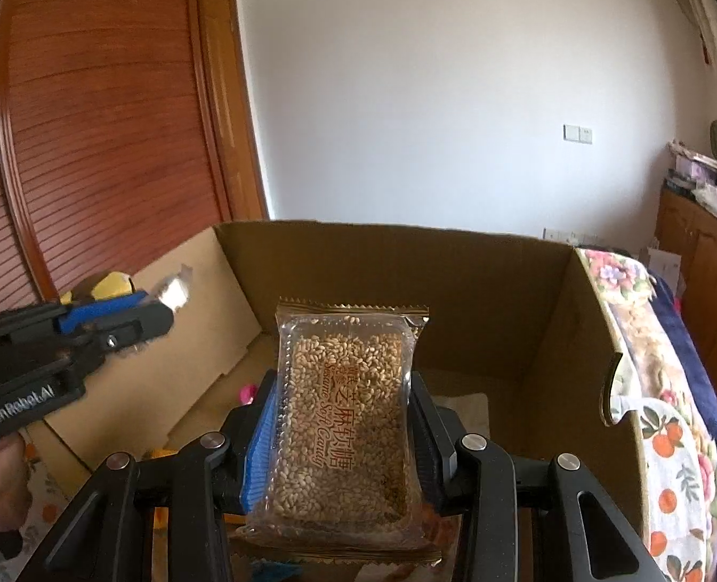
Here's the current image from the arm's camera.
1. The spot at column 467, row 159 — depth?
Approx. 1621 mm.
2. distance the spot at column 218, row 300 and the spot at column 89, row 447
Approx. 176 mm.
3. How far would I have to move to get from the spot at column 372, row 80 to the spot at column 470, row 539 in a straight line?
Approx. 1941 mm.
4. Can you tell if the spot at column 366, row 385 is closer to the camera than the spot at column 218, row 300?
Yes.
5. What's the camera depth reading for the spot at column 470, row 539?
Approx. 46 mm.
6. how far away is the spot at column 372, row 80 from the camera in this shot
Approx. 1554 mm.
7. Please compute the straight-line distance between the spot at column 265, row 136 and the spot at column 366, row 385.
Approx. 2206 mm.
